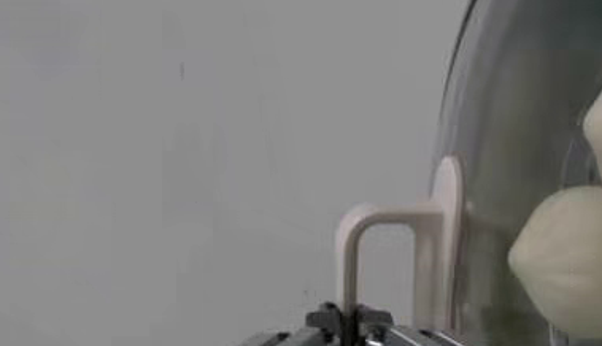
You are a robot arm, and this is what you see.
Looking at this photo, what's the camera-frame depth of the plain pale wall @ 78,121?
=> 22.1in
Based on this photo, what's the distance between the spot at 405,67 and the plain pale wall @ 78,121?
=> 13.7in
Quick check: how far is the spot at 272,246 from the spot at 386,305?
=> 5.5in
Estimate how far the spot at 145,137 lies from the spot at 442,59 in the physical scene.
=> 12.6in
